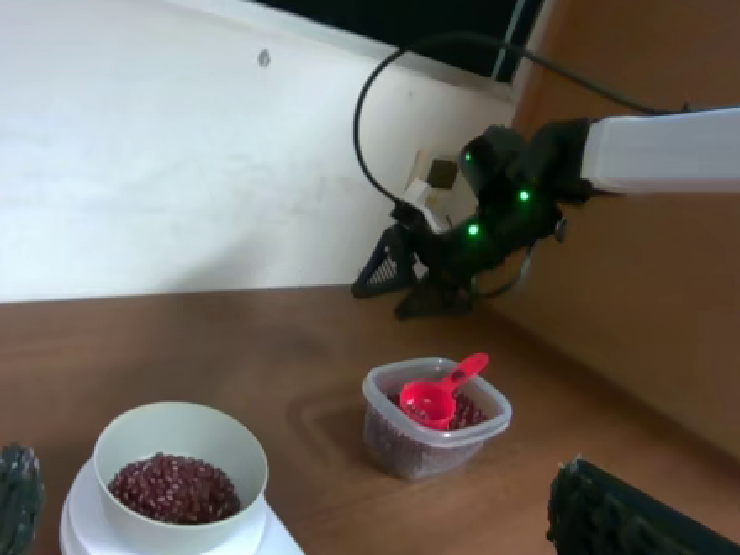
How far does the TCP still need to travel forward to reach the level of the white bowl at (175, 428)? A rough figure will do. Tell me briefly.
27 cm.

How far must I translate sideways so my jaws align with the white bowl? A rough figure will do. Tell me briefly.
Around 10 cm to the left.

